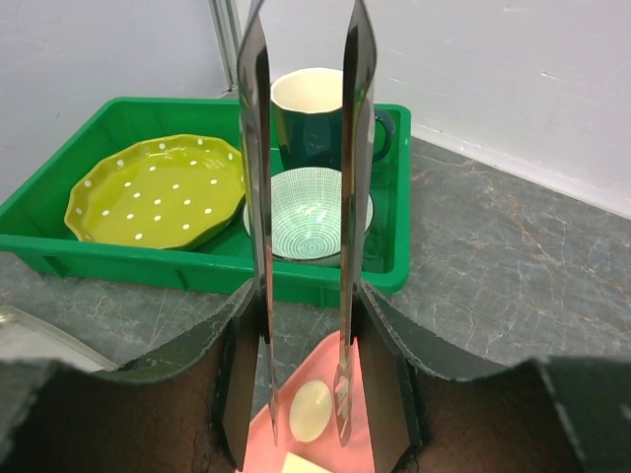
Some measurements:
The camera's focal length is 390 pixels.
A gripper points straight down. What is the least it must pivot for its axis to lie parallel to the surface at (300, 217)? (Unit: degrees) 57 degrees
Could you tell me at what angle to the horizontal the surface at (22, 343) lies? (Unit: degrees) 1 degree
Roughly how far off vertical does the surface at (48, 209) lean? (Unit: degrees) 9 degrees
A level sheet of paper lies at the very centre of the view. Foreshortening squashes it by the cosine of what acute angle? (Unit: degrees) 42 degrees
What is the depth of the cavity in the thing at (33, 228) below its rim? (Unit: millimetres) 60 millimetres
